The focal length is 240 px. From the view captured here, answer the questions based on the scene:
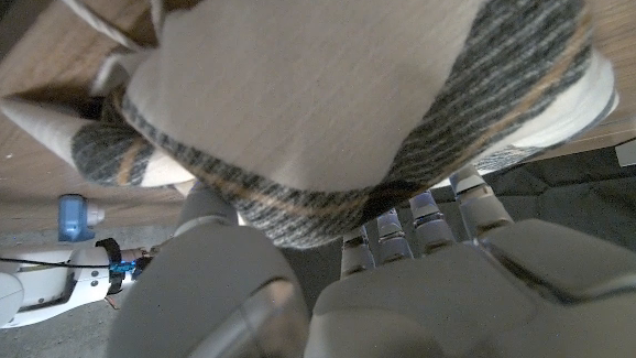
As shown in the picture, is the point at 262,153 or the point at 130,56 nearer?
the point at 262,153

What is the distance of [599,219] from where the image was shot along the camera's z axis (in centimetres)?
57.8

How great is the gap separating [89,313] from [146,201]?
53.3 centimetres

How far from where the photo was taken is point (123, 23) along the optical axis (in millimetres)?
109

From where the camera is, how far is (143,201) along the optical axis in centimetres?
49.1

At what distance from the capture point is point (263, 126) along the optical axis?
8.8 centimetres

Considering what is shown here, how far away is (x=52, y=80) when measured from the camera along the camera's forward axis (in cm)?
13.5

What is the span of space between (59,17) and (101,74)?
34mm

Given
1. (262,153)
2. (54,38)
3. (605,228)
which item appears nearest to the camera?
(262,153)

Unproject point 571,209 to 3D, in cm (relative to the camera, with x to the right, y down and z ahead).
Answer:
(66.4, 7.4, 60.4)

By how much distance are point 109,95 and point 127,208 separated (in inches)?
20.17

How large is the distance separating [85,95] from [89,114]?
0.073 feet

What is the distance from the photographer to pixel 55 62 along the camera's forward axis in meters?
0.123

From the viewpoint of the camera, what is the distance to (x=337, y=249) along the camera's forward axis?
3.064ft

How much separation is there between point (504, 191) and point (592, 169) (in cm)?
18.9

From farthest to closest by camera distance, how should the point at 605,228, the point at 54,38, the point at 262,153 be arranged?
1. the point at 605,228
2. the point at 54,38
3. the point at 262,153

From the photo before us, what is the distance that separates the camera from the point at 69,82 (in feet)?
0.449

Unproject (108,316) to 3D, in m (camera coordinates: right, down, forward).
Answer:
(-0.657, 0.399, 0.769)

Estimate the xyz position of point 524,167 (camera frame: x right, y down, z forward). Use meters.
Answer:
(0.574, -0.027, 0.656)

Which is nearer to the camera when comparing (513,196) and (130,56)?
(130,56)

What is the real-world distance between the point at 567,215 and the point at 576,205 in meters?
0.029

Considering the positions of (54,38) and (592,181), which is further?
(592,181)

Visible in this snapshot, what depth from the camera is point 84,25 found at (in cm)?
10.7
